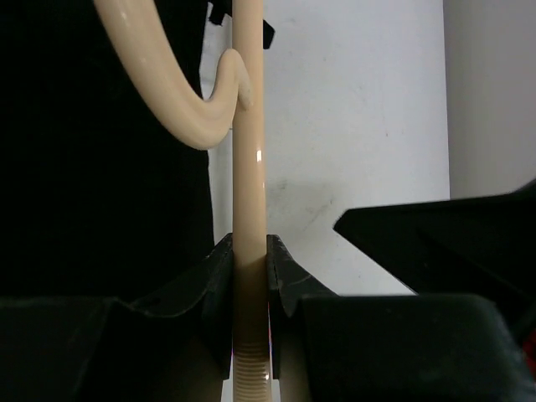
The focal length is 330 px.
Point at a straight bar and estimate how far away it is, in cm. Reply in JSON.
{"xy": [249, 151], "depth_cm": 12.8}
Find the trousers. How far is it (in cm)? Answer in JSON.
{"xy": [93, 185], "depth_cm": 18.3}
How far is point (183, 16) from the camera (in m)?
0.208
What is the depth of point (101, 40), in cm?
17.9
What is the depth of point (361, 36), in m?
0.351
